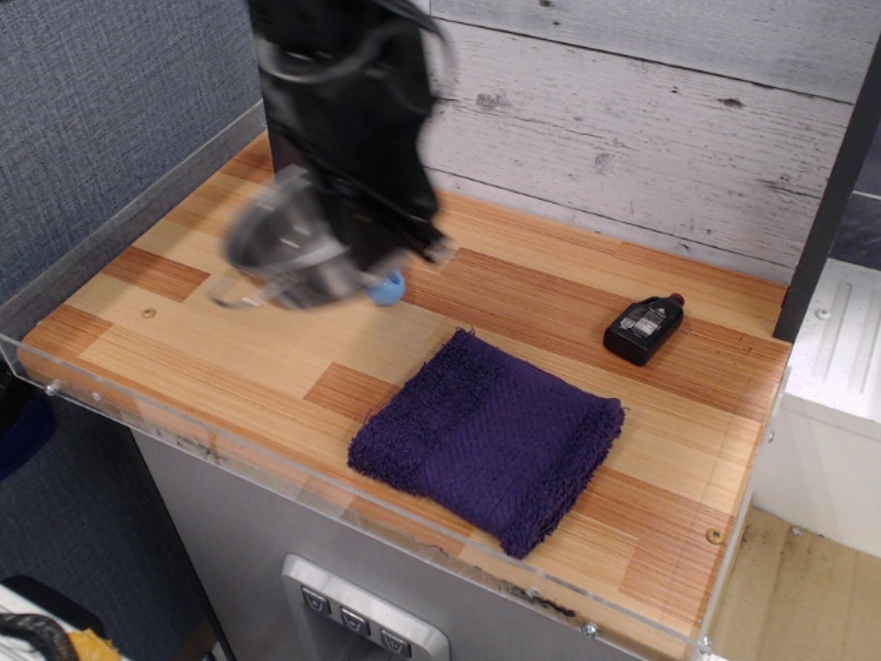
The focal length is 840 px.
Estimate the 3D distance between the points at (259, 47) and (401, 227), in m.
0.078
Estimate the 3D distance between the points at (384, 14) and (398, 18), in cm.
0.5
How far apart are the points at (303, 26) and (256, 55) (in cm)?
2.4
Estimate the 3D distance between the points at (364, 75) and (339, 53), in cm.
1.6
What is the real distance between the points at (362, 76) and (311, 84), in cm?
2.2
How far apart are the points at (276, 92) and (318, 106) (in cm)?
5.9
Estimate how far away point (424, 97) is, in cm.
30.7
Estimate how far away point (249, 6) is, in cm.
25.8
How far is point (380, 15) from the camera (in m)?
0.278
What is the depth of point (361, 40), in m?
0.269
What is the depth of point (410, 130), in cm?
30.8
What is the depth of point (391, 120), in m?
0.303
